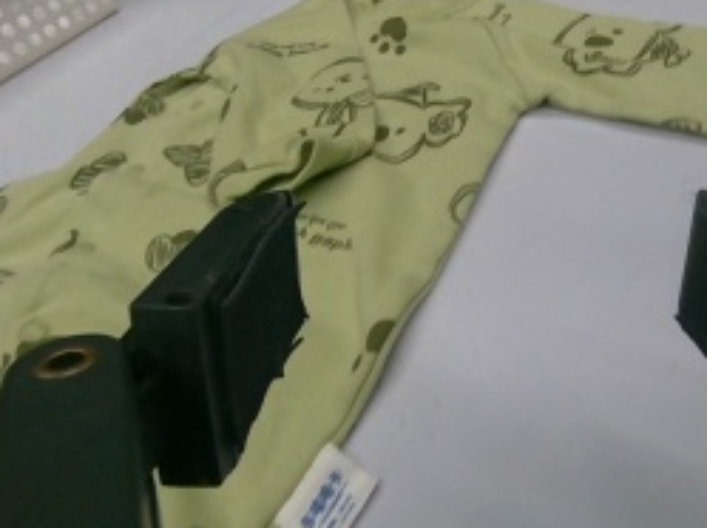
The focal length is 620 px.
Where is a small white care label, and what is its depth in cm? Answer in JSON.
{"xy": [325, 506], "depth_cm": 17.7}
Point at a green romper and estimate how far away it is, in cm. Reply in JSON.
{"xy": [353, 106], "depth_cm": 32.3}
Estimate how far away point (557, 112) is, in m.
0.302
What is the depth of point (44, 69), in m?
0.468
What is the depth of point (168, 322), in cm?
6.7
